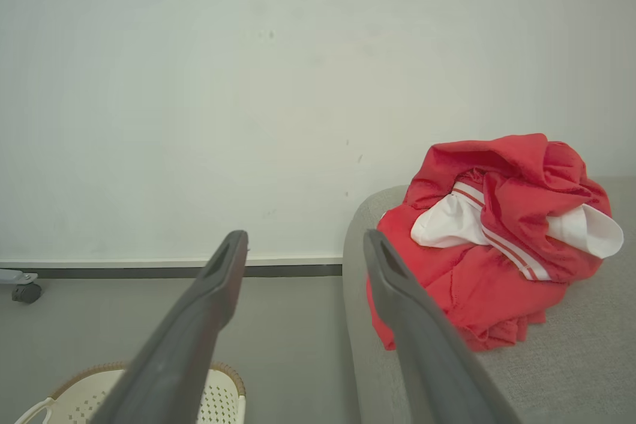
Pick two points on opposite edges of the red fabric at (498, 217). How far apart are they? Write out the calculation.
Actual size ≈ 20.2 cm
Opposite edges: (441, 144), (561, 299)
Size in pixels = √((561 - 441)² + (299 - 144)²) = 196 px
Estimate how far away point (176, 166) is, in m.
0.688
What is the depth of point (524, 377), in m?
0.224
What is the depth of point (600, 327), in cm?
24.3
